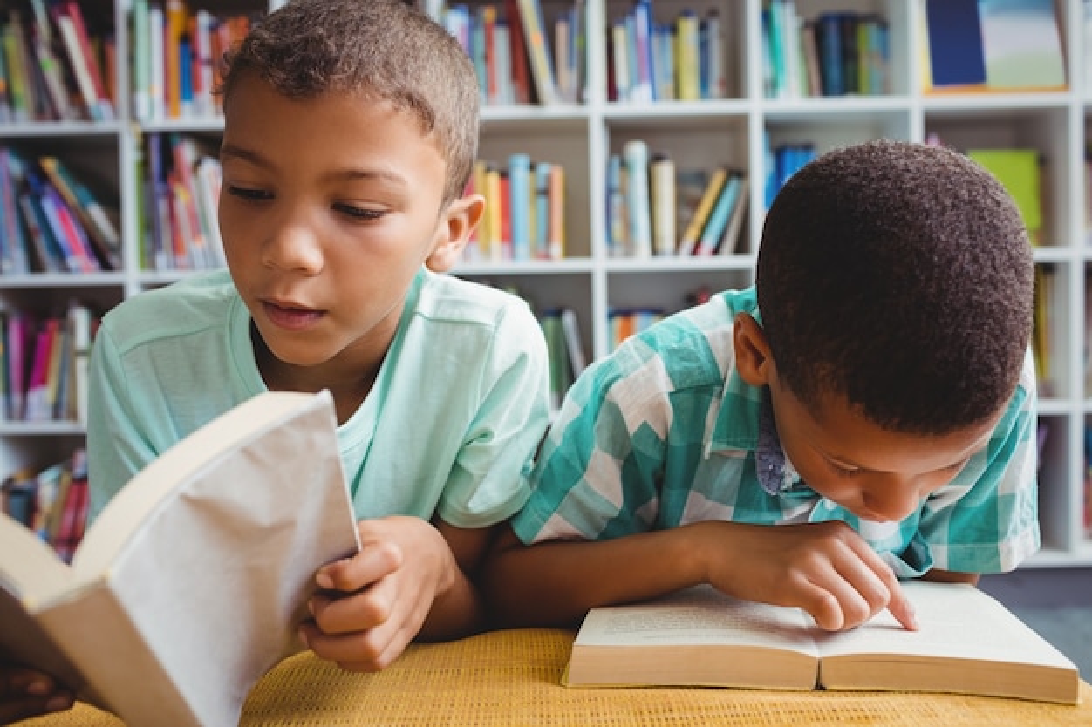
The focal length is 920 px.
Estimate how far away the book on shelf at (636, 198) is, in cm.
264.3
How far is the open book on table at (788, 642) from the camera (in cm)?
61.5
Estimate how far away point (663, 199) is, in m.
2.668
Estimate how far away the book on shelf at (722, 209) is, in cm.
267.8
